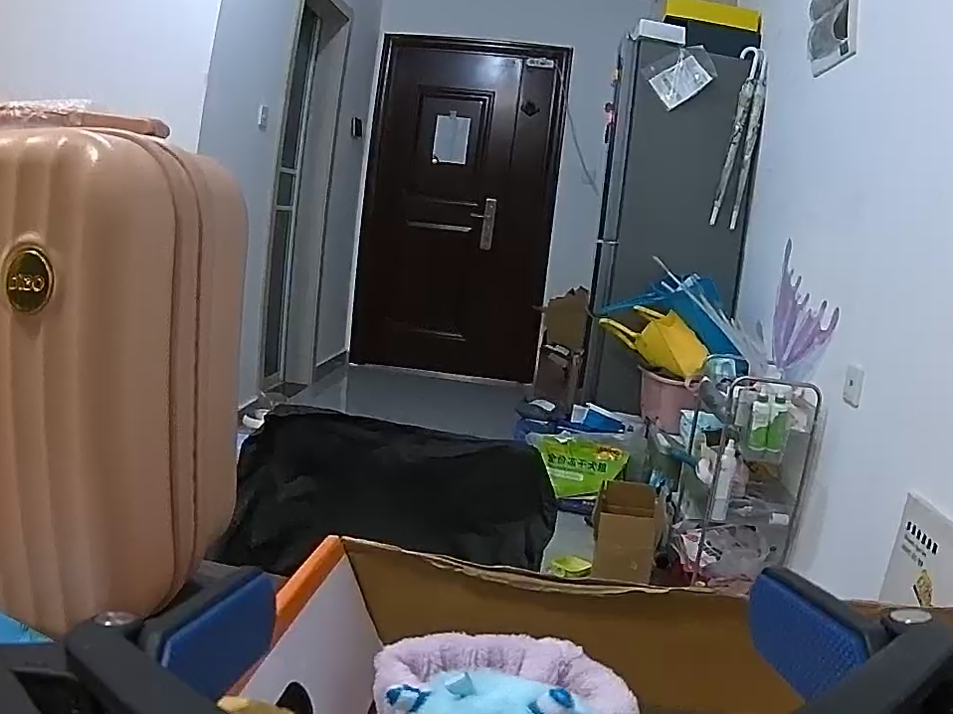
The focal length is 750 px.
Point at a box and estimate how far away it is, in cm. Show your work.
Position in the image: (626, 523)
Opposite edges: (594, 529), (661, 535)
Size in the image = sqrt((661 - 594)^2 + (535 - 529)^2) = 67 px
True size ≈ 18.4 cm
Distance = focal length * true size / size in the image = 750 * 18.4 / 67 = 206.0 cm
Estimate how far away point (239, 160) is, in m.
2.688
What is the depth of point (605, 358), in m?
2.877
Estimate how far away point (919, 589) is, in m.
1.153
